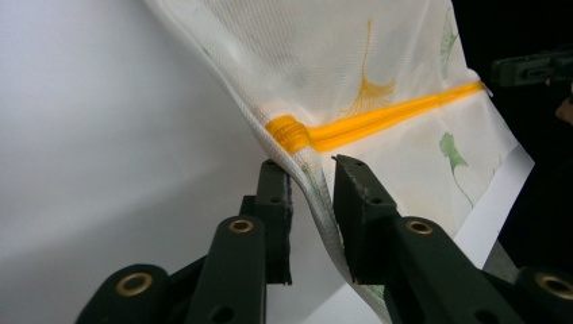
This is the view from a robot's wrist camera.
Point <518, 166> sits 14.2 in from the camera.
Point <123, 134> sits 5.0 in from the camera.
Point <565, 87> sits 13.0 in from the camera.
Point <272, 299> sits 5.0 in from the camera.
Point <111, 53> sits 5.5 in from the camera.
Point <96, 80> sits 5.2 in from the camera.
